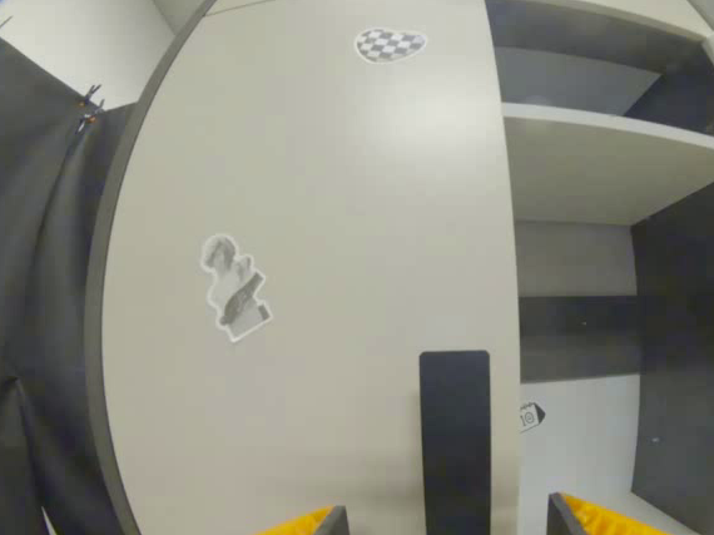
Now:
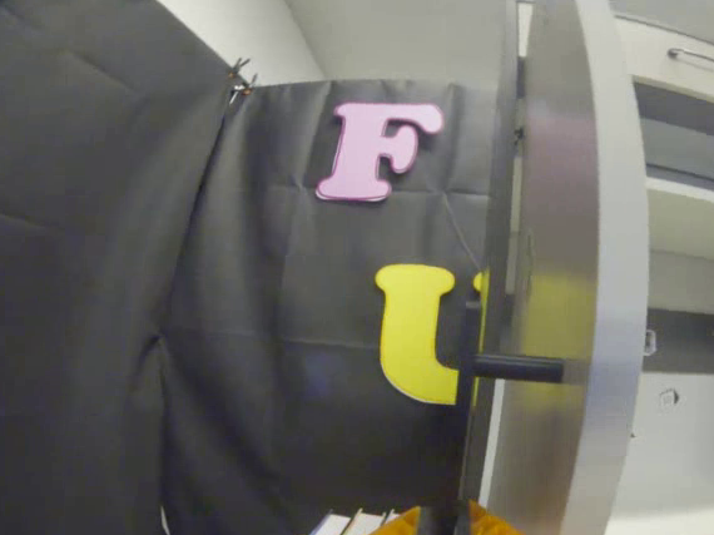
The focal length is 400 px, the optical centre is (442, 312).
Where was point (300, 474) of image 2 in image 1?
hidden
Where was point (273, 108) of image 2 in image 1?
[111, 130]
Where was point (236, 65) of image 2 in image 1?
[87, 93]
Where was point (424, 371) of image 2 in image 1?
hidden
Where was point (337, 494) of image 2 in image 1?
hidden
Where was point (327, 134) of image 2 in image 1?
hidden
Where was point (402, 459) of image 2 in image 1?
hidden
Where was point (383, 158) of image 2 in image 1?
hidden
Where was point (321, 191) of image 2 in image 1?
hidden
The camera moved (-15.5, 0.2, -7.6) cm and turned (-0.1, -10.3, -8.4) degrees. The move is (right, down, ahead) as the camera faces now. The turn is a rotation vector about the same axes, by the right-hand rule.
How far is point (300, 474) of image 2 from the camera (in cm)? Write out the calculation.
Same point in image 1: hidden, so can't triangulate
Depth by eye ≈ 86.9 cm
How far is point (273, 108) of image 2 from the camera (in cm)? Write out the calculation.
Same point in image 1: (111, 130)
Lens distortion: too large to triangulate
Depth by eye ≈ 89.8 cm
